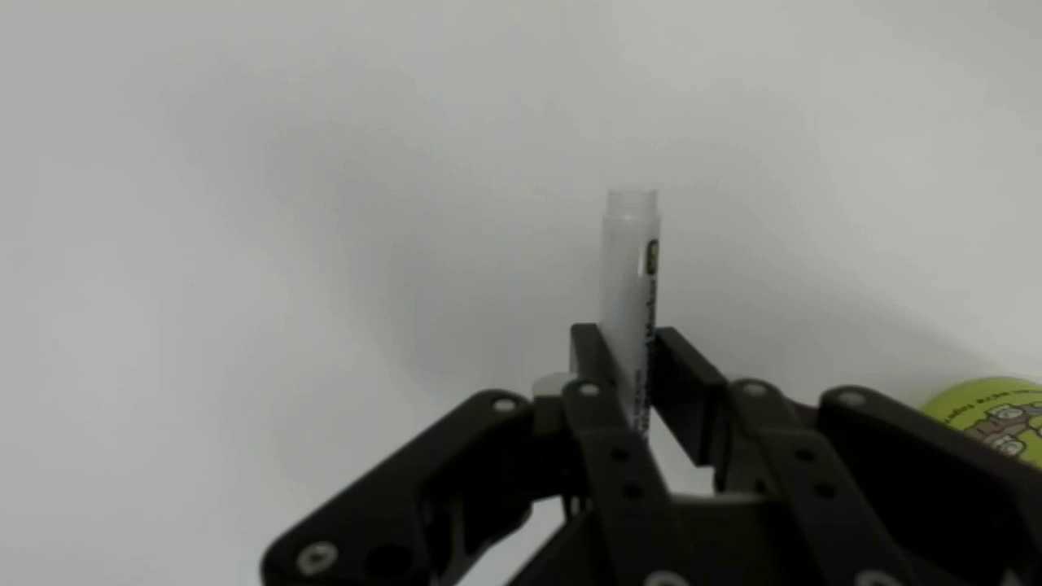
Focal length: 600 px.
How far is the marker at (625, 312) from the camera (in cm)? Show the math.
True span ~ 1.5 cm
Edges: (599, 311), (654, 314)
Apparent span = sqrt((654 - 599)**2 + (314 - 311)**2) = 55 px
Depth = focal length * true span / apparent span = 600 * 1.5 / 55 = 16.4 cm
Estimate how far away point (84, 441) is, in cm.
33.7
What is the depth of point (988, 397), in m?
0.247
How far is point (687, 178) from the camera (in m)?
0.263
